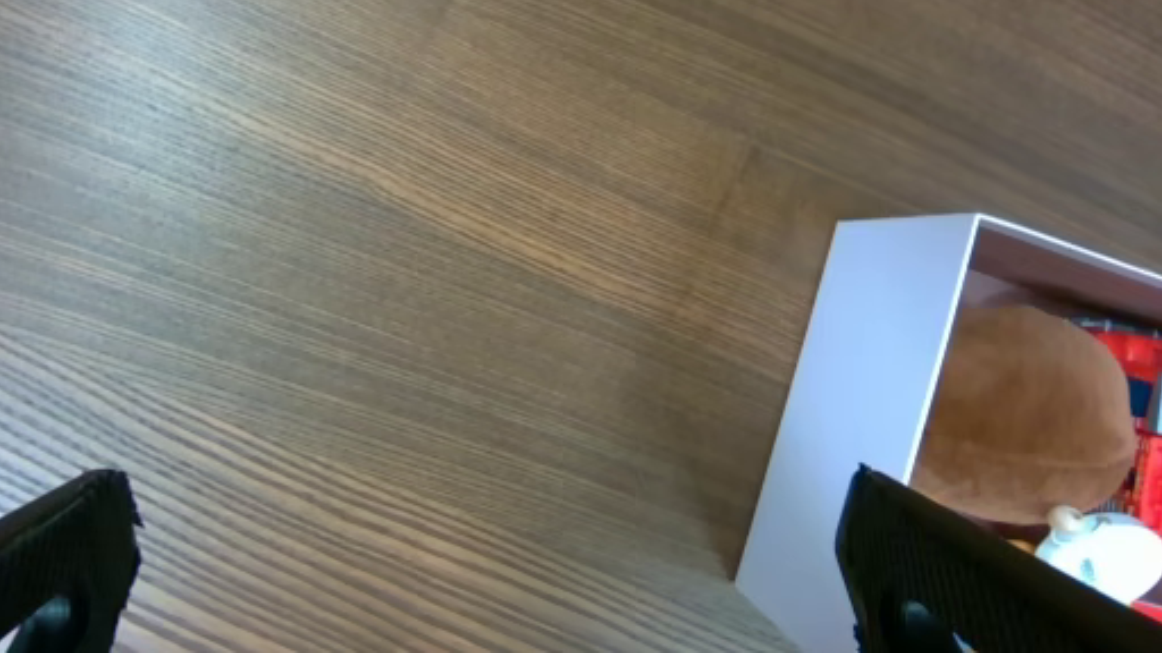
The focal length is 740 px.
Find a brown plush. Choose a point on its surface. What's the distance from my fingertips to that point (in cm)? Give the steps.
Where the fingertips would meet: pixel (483, 507), depth: about 9.5 cm
Brown plush: pixel (1038, 404), depth: about 29.6 cm
Ahead = object depth - fingertip depth = 29.6 - 9.5 = 20.1 cm
Right of the fingertips: about 22.3 cm
Down from the fingertips: about 3.1 cm
Distance = sqrt(ahead^2 + right^2 + down^2) = sqrt(20.1^2 + 22.3^2 + 3.1^2) = 30.2 cm
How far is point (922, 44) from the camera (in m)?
0.38
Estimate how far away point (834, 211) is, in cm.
37.1
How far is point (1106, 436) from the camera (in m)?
0.29
